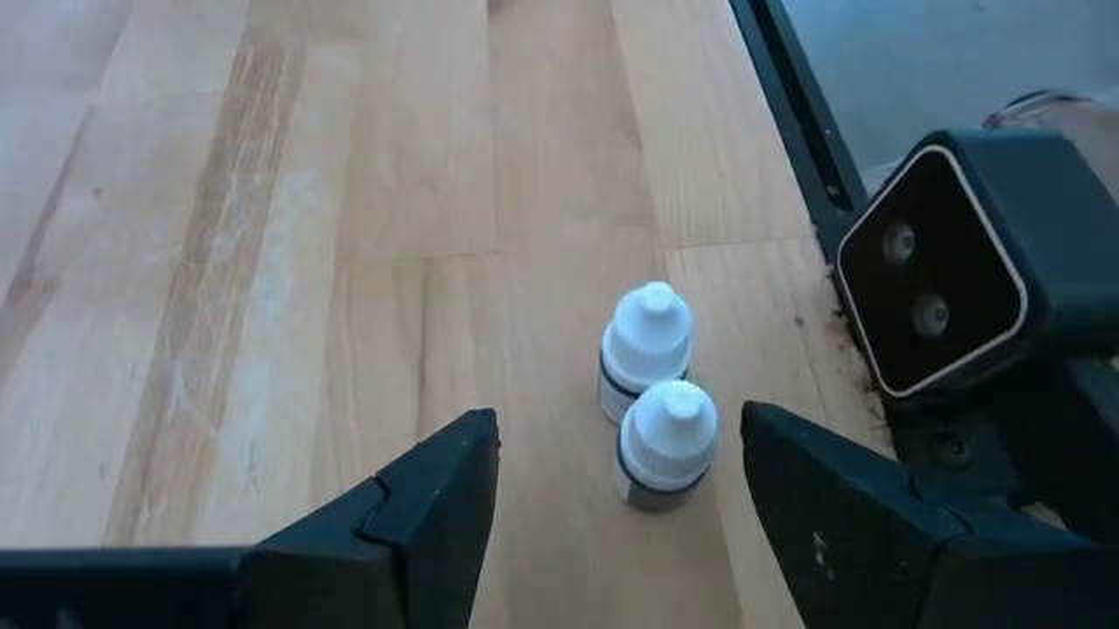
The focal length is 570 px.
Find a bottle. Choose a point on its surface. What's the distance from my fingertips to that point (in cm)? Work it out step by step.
Where the fingertips would meet: at (616, 420), depth ≈ 11.0 cm
Bottle: at (647, 338), depth ≈ 10.1 cm
Forward = object depth - fingertip depth = 10.1 - 11.0 = -0.9 cm
Right of the fingertips ≈ 0.5 cm
Down from the fingertips ≈ -1.6 cm
Straight-line distance = √(forward² + right² + down²) = √((-0.9)² + 0.5² + (-1.6)²) = 1.9 cm
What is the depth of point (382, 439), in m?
0.135
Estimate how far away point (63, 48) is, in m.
0.206
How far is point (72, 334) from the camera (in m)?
0.151
